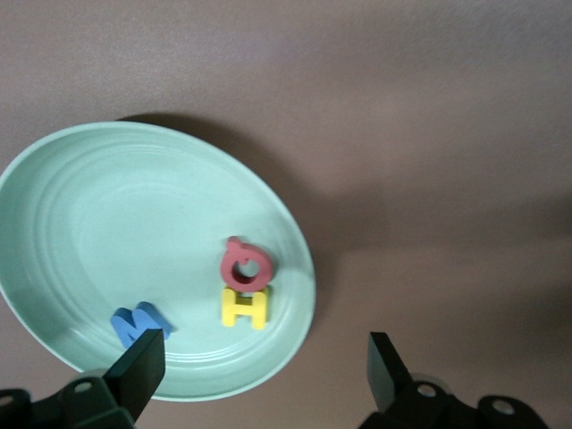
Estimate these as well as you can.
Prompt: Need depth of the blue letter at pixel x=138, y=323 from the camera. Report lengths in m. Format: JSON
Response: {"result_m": 0.242}

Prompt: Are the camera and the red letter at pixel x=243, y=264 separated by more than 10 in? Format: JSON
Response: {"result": false}

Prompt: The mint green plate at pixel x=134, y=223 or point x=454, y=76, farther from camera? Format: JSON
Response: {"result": "mint green plate at pixel x=134, y=223"}

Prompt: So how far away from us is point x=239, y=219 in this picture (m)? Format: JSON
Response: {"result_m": 0.211}

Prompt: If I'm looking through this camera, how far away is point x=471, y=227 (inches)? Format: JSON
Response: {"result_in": 8.1}

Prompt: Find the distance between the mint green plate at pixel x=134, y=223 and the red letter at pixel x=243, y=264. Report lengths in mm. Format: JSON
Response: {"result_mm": 74}

